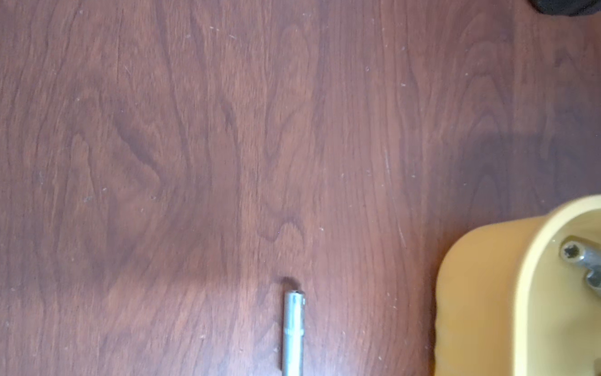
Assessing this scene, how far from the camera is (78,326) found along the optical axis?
0.14 m

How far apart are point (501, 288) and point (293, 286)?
100 mm

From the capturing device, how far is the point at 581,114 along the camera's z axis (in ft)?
0.84

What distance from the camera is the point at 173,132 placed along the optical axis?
0.17 m

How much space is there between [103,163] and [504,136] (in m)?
0.26

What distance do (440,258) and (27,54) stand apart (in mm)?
268

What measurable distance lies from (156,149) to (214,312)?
0.09 m

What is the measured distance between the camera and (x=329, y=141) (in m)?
0.20

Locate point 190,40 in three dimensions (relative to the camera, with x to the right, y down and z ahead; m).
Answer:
(-0.066, -0.081, 0.180)

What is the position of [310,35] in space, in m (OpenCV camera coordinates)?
(0.004, -0.088, 0.202)

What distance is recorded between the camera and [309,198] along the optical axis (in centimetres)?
18.8

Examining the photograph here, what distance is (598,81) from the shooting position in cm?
26.3

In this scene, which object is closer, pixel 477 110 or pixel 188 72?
pixel 188 72

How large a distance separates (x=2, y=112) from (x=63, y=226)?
6.6cm

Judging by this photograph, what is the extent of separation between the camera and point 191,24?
0.18 metres

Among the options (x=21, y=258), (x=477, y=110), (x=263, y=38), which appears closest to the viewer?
(x=21, y=258)

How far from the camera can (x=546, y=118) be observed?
0.25m

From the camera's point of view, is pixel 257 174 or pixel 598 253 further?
pixel 598 253

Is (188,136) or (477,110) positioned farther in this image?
(477,110)

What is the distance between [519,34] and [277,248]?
0.22 m

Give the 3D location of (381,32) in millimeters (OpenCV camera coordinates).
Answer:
(50, -93, 217)

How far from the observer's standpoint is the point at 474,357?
163 millimetres

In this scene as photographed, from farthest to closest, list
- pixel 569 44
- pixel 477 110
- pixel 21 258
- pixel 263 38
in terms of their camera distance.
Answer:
pixel 569 44, pixel 477 110, pixel 263 38, pixel 21 258
